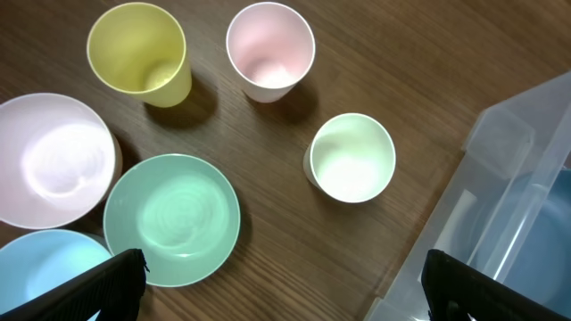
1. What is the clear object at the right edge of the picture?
It is a see-through plastic bin.
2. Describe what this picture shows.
Several pastel cups and bowls sit on a brown wood-grain surface beside a clear plastic bin, with dark gripper fingers at the bottom edges.
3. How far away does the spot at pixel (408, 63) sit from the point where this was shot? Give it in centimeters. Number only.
35.6
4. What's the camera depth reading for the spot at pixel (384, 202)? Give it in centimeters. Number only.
33.6
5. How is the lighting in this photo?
Fairly bright, with soft shadows
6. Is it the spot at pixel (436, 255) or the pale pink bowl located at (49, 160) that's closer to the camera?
spot at pixel (436, 255)
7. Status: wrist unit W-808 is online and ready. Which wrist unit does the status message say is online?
The wrist unit that is online is W-808.
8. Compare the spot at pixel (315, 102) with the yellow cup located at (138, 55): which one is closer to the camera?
yellow cup located at (138, 55)
